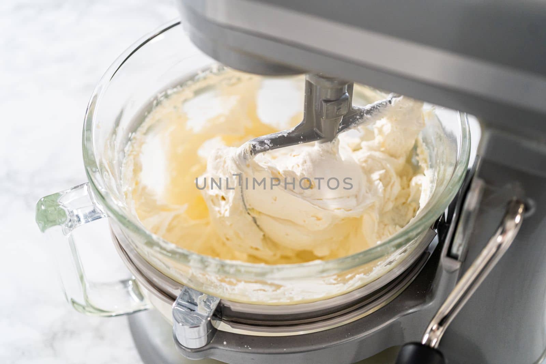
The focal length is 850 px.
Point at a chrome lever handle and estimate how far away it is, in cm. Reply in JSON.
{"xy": [475, 273], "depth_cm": 47.3}
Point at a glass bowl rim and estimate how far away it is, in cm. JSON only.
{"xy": [243, 265], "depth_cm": 50.3}
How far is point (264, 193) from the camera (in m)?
0.61
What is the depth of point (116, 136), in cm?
63.4
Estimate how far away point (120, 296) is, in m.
0.63
